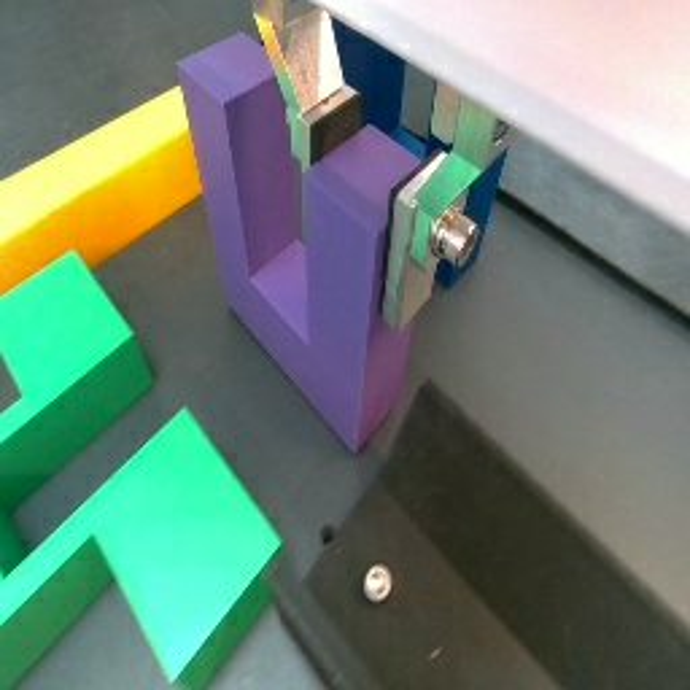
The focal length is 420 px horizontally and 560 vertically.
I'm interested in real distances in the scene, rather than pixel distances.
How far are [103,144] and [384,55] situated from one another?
0.539ft

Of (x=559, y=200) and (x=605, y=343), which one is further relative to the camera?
(x=559, y=200)

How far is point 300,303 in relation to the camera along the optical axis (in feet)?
0.70

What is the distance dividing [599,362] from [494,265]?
70 millimetres

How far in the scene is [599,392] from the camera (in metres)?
0.21

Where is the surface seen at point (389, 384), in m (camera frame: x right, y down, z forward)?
(0.025, 0.013, 0.201)

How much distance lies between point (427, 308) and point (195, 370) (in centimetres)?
12.9

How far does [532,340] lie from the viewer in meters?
0.23

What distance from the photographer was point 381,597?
0.16 m

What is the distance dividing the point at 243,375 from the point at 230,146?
8.4 cm

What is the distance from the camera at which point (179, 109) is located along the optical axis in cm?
26.2

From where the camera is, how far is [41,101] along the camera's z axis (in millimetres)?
282

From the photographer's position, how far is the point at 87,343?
18.6 cm

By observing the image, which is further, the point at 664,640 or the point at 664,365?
the point at 664,365

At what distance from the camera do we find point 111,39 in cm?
30.3

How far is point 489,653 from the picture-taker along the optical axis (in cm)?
15.4

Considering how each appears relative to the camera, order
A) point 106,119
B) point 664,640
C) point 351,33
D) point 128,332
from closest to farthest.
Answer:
point 664,640 → point 128,332 → point 351,33 → point 106,119

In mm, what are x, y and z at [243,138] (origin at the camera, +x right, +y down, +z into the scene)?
(-39, -66, 177)

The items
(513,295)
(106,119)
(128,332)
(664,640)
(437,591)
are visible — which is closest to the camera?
(664,640)

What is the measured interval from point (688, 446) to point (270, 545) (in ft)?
0.66

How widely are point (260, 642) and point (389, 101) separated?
0.22 m

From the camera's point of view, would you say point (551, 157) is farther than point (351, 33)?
Yes

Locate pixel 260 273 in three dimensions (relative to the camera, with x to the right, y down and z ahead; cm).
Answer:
(-4.0, -2.9, 22.1)
